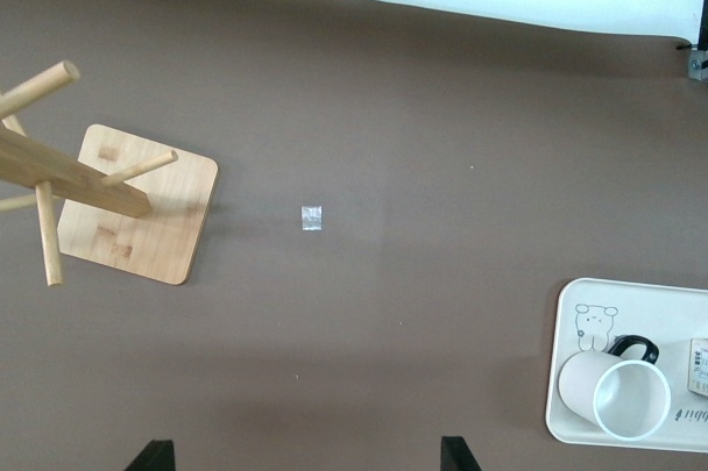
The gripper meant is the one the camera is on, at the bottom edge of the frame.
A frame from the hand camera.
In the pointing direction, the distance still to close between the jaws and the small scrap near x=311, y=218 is 0.410m.
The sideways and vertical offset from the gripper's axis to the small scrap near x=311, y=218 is 0.025m to the left and 0.102m up.
